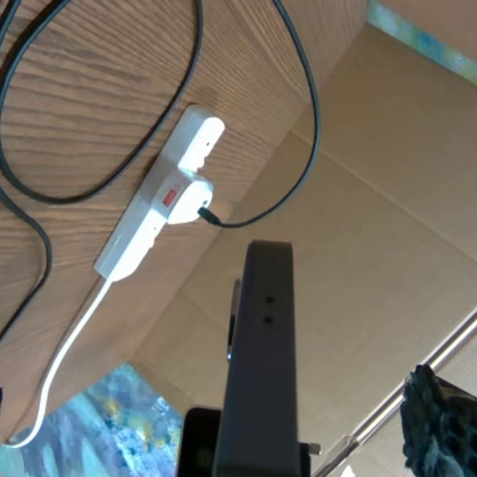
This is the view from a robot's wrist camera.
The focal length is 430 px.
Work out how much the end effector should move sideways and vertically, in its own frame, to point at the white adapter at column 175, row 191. Left: 2.8 cm, then down: 6.7 cm
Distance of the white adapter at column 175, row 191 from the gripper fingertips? Around 32.2 cm
